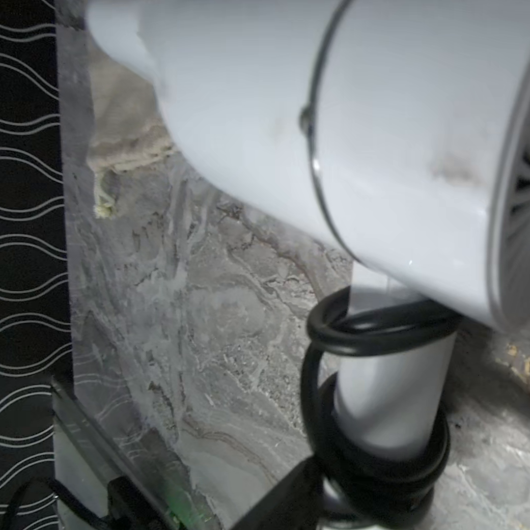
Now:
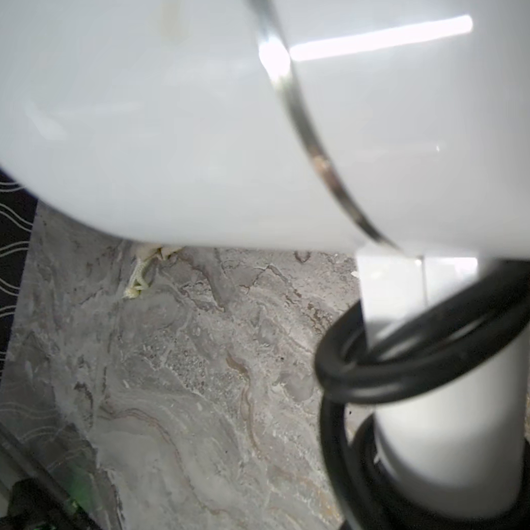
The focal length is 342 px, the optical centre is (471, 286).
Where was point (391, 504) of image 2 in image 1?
on the gripper
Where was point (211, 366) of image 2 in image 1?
hidden
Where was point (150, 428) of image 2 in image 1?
[250, 464]
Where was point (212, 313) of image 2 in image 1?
hidden
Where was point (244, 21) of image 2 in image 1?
moved
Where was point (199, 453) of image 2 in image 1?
hidden
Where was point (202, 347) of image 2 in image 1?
hidden
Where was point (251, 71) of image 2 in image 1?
moved
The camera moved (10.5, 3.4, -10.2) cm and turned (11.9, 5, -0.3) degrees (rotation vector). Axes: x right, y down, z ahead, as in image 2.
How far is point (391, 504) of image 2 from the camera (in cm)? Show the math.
Match in image 1: it moves with the camera, so can't triangulate
Estimated depth ≈ 6.8 cm
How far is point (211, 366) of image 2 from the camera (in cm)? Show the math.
Match in image 1: hidden, so can't triangulate
Estimated depth ≈ 25.0 cm
